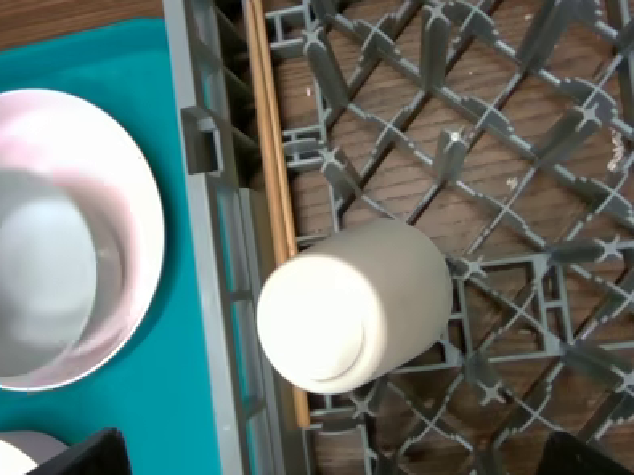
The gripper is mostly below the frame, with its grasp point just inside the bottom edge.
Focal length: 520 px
- How far would the fingers have to move in a straight line to touch the white bowl at (5, 243) in millimetres? Leave out the unit.
= 325
- Figure out whether the thin wooden stick at (273, 159) lies left or right of the hand.
= left
- How far is the thin wooden stick at (273, 159) from me, looking through this camera in millimetres? Leave out the unit.
= 288
